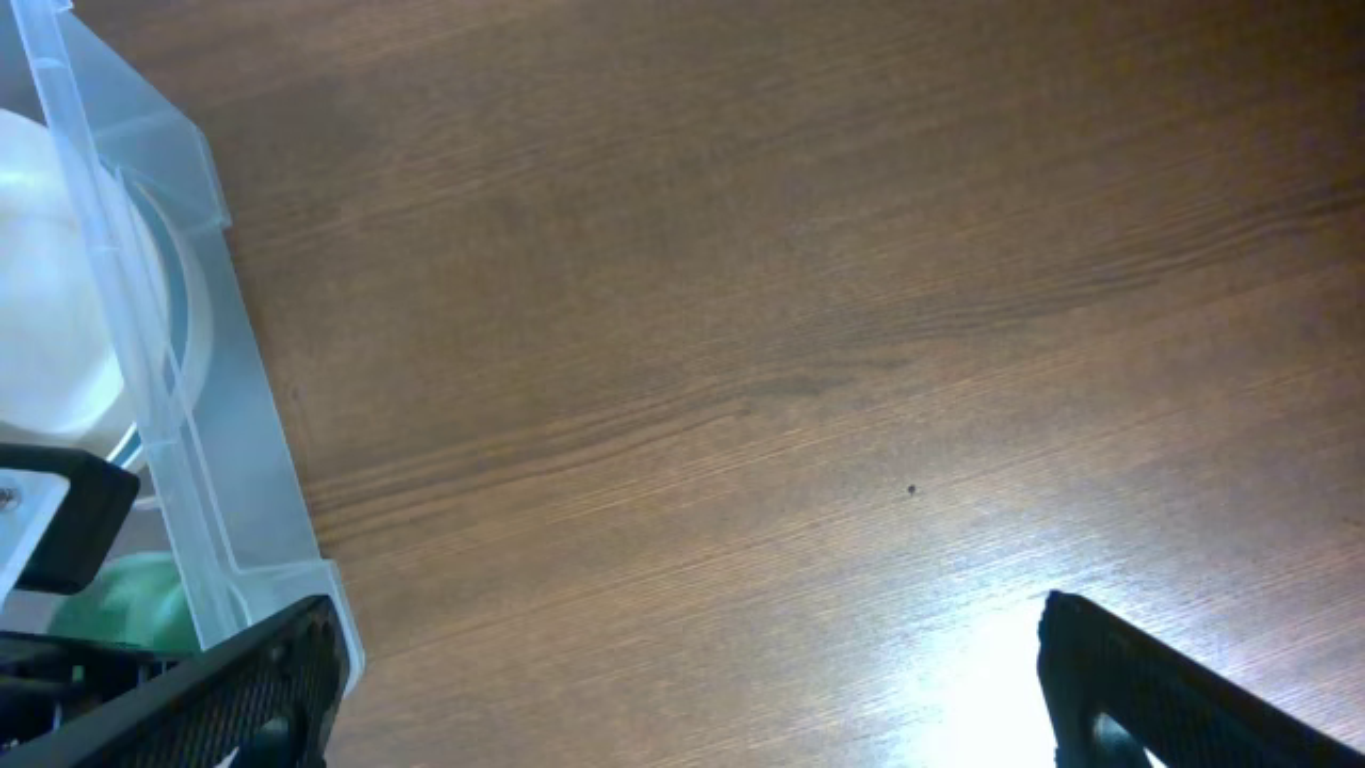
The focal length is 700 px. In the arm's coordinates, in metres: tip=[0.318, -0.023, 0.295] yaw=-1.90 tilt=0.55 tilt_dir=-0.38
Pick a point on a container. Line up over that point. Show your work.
Container: pixel (139, 212)
Where the gripper would land: (661, 504)
Error right in the picture: about -0.246 m
Error up in the picture: about 0.139 m
Picture right, in the arm's axes = (cos(yaw), sin(yaw)) = (cos(-1.90), sin(-1.90)) = (-0.323, -0.946)
Picture up, in the arm's axes = (-sin(yaw), cos(yaw)) = (0.946, -0.323)
Move = error right * picture right + error up * picture up = -0.246 * (-0.323, -0.946) + 0.139 * (0.946, -0.323) = (0.211, 0.188) m
Goal = tip + move = (0.318, -0.023) + (0.211, 0.188) = (0.529, 0.165) m
Distance to move = sqrt(0.211^2 + 0.188^2) = 0.283 m
Lined up before the move (within 0.02 m)? 0.283 >= 0.02, so no
